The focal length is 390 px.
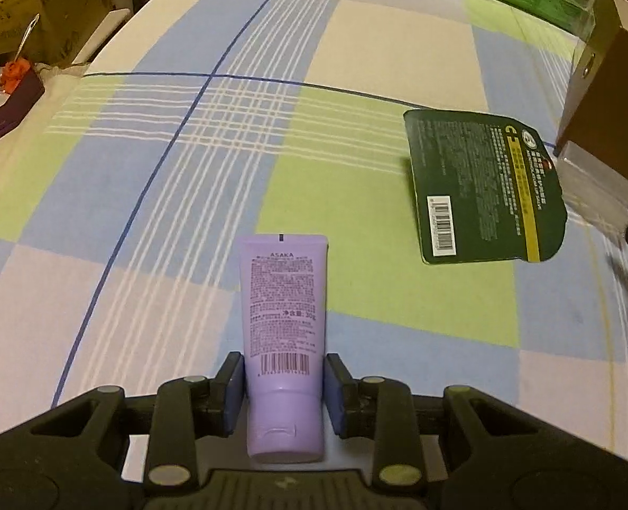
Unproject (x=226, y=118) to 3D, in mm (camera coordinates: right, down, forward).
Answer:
(-58, -92, 249)

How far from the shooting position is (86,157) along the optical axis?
0.23 meters

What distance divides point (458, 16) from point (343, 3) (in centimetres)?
13.0

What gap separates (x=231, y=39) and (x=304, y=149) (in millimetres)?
153

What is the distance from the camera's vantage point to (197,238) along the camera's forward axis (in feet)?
0.66

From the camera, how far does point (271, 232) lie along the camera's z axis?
0.20 meters

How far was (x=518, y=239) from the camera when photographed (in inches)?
8.09

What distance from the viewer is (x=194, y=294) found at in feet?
0.60

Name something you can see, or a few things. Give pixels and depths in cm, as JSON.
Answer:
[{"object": "purple tube", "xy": [284, 333], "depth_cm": 13.8}, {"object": "dark green card package", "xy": [483, 187], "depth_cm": 20.6}]

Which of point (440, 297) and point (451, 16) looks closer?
point (440, 297)

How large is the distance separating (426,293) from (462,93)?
0.599 ft

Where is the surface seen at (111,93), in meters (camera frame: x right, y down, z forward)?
(-0.157, -0.129, 0.263)

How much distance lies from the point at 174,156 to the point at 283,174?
0.232 ft

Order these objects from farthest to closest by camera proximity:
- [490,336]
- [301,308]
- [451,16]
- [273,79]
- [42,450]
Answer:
[451,16] → [273,79] → [490,336] → [301,308] → [42,450]

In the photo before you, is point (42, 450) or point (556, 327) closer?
point (42, 450)

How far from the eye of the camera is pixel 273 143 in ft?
0.78

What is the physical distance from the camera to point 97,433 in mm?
65

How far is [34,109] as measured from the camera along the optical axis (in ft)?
2.13
